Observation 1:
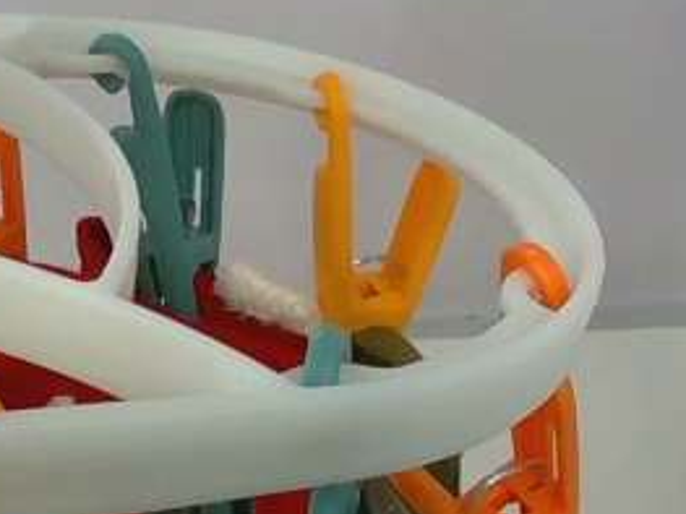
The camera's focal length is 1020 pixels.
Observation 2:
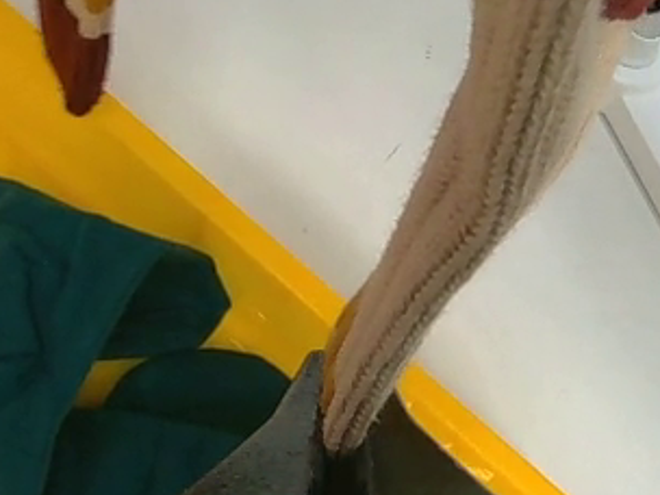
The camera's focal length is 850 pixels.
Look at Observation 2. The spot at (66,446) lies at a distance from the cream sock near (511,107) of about 28.0 centimeters.
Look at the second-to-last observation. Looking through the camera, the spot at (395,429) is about 12.7 centimeters away.
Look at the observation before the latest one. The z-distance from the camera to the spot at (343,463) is 12.3 centimeters.
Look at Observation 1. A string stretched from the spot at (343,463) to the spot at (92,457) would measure 3.1 centimeters.
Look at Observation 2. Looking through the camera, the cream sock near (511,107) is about 6.7 centimeters away.
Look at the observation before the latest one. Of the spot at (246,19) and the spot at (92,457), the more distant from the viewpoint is the spot at (246,19).
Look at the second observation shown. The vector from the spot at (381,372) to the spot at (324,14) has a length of 36.2 centimeters.
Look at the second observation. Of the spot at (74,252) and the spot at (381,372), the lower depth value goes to the spot at (381,372).
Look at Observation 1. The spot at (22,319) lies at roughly 14.1 centimeters from the camera.
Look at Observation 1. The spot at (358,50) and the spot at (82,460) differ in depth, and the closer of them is the spot at (82,460).
